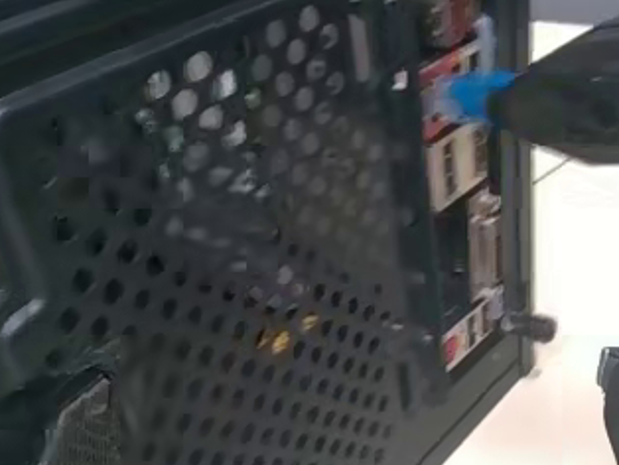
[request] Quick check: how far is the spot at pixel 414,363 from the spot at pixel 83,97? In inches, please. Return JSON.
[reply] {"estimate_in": 5.2}
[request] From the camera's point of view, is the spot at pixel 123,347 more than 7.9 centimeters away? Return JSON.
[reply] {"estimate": true}
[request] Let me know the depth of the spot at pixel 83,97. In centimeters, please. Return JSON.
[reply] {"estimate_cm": 13.1}
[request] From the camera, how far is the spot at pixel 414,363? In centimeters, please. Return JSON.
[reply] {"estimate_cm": 22.7}
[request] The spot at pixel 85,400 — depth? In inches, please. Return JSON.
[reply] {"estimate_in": 3.3}
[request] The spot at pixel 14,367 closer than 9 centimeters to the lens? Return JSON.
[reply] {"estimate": false}
